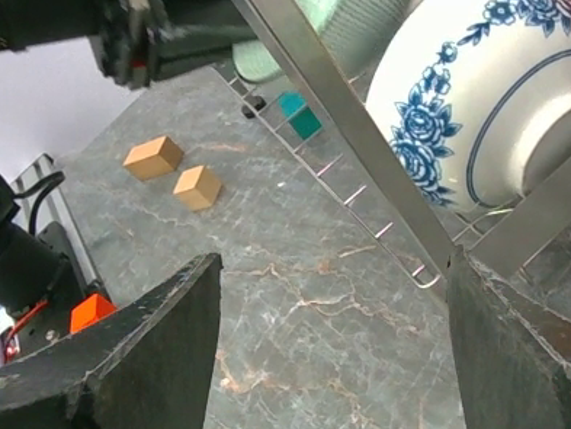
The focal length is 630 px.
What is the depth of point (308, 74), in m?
0.16
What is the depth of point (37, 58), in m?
0.77
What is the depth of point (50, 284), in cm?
54.3
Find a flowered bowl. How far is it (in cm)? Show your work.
Location: (486, 105)
Edge pixels: (424, 2), (557, 165)
Apparent span = √((557 − 424)² + (165 − 2)²) = 210 px
Actual span ≈ 8.1 cm
Depth = focal length × actual span / apparent span = 630 × 8.1 / 210 = 24.3 cm
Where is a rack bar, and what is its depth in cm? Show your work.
Location: (268, 13)
Edge pixels: (276, 61), (315, 32)
Apparent span = √((315 − 276)² + (61 − 32)²) = 49 px
Actual span ≈ 1.2 cm
Depth = focal length × actual span / apparent span = 630 × 1.2 / 49 = 15.4 cm
